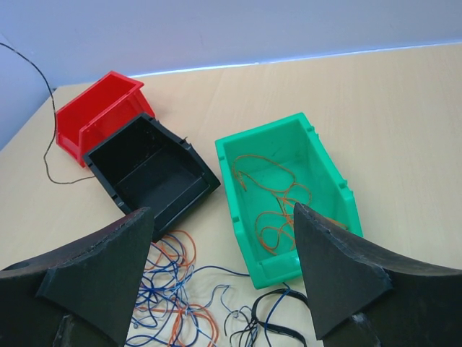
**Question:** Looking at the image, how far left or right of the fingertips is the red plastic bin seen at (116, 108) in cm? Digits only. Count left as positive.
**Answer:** 19.7

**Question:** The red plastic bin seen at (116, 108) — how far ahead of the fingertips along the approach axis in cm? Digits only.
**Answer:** 33.0

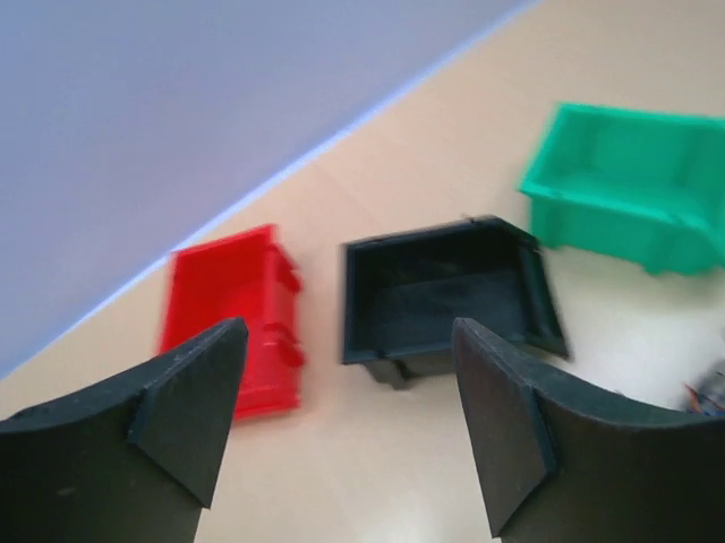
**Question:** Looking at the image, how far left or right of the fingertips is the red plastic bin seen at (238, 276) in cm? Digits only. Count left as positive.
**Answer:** 13.6

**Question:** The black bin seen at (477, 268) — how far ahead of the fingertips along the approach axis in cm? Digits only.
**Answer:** 19.8

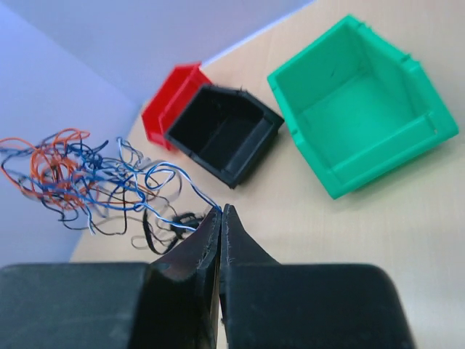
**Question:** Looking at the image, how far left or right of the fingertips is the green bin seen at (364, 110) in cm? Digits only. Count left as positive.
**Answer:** -16.1

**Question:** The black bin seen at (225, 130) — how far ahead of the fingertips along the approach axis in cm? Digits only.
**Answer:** 31.0

